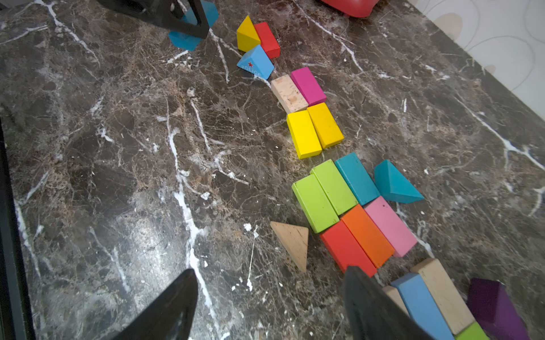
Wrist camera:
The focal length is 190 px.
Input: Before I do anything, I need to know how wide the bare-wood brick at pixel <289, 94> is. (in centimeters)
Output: 3.4 centimeters.
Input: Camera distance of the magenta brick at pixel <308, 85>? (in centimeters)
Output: 28.4 centimeters.
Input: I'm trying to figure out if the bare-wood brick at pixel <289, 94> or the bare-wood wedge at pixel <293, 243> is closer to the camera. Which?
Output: The bare-wood wedge.
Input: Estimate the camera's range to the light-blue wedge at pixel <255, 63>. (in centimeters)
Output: 28.6 centimeters.
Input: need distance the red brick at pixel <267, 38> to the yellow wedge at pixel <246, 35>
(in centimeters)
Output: 3.7 centimeters.
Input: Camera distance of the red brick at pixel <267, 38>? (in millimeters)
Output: 310 millimeters.
